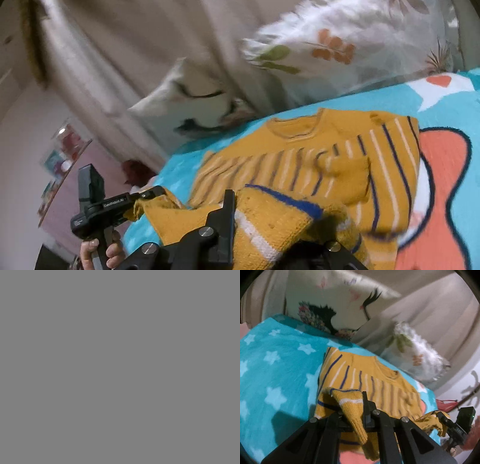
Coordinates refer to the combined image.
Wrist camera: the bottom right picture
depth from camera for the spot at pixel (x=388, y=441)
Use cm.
Maybe 4.5 centimeters.
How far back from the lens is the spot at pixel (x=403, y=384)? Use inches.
Its depth is about 13.9 inches.
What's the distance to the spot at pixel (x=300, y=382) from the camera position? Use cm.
Somewhere near 17.9 centimeters.
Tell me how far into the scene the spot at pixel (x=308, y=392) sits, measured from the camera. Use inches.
I'd estimate 7.0 inches.
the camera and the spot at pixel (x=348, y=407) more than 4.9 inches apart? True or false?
False.
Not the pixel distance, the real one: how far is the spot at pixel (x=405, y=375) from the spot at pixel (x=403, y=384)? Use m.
approx 0.111 meters
